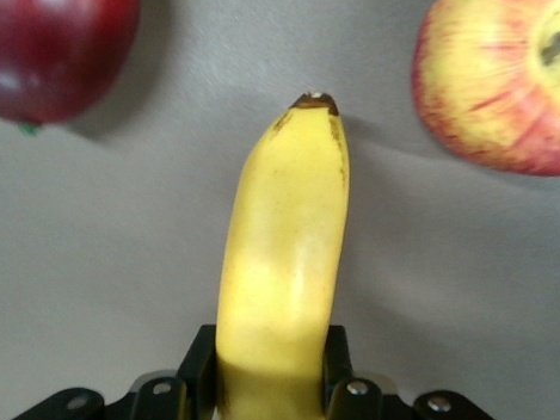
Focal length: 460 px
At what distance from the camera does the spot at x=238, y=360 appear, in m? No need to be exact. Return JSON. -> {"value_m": 0.14}
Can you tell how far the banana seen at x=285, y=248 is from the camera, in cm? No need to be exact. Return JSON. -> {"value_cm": 13}
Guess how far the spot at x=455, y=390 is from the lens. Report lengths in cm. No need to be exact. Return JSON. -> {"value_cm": 20}
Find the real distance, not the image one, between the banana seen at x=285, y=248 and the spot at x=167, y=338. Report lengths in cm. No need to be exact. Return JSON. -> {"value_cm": 11}
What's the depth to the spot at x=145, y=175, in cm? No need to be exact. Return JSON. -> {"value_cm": 20}
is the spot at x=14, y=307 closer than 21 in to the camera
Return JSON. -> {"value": true}
